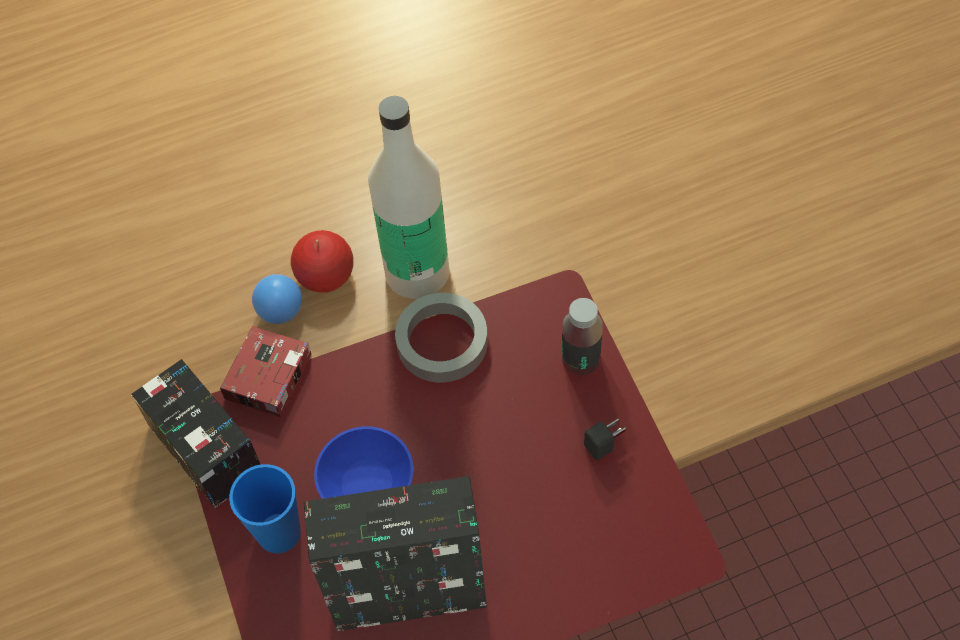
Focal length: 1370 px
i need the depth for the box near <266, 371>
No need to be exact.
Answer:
5 feet
